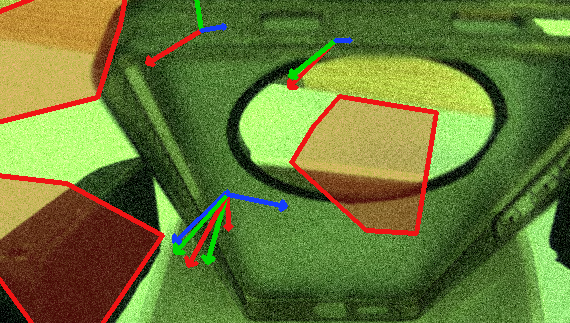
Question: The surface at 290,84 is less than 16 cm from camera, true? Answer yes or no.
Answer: no

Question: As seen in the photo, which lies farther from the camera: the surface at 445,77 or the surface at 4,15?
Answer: the surface at 4,15

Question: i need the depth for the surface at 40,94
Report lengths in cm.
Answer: ~26.4 cm

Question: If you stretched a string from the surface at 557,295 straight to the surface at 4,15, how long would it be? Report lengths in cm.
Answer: ~42.1 cm

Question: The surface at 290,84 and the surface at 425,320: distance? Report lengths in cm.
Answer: ~16.4 cm

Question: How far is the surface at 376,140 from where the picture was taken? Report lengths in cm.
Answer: ~23.8 cm

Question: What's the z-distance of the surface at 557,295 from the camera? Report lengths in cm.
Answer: ~18.8 cm

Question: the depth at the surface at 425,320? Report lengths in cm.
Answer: ~17.1 cm

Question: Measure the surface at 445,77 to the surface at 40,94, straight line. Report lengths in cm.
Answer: ~26.9 cm

